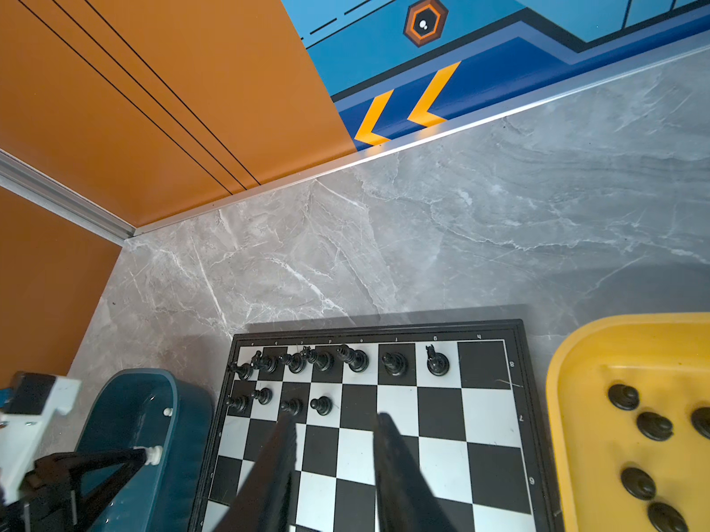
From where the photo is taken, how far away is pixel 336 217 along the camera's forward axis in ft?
1.359

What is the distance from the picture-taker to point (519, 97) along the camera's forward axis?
0.374 meters

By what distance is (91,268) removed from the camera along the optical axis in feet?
2.049

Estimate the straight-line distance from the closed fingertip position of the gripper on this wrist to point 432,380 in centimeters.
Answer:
18.7

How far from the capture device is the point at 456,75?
0.379m

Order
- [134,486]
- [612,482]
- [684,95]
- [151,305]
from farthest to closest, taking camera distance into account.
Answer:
[151,305] → [134,486] → [684,95] → [612,482]

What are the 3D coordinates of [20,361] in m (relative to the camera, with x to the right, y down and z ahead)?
(-0.606, 0.162, 0.498)

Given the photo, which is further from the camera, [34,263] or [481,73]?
[34,263]

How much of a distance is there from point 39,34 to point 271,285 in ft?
1.357

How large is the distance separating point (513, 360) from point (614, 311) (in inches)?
3.40

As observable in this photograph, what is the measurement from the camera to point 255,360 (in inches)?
12.09

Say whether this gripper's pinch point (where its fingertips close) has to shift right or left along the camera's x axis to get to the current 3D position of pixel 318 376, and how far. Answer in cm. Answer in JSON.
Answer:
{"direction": "left", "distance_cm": 3.0}

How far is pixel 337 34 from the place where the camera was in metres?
0.339

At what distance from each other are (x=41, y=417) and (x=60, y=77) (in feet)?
1.387

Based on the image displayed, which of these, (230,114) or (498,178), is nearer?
(498,178)

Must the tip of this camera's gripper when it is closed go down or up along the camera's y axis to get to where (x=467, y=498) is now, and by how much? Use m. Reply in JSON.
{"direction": "down", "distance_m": 0.105}

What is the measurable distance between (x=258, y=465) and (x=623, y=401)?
251 millimetres

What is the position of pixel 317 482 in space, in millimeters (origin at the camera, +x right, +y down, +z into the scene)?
(-34, 177, 264)

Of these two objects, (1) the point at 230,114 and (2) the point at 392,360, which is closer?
(2) the point at 392,360

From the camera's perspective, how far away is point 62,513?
230mm

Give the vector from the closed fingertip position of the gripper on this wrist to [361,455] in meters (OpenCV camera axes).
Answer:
(0.013, 0.103, 0.164)

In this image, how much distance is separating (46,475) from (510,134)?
0.553m

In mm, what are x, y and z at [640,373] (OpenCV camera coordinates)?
(195, 69, 223)

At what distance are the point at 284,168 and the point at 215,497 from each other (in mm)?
442

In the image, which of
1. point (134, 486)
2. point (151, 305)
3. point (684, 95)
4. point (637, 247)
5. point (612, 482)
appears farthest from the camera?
point (151, 305)

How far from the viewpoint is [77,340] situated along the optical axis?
579 millimetres

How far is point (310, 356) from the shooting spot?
0.280m
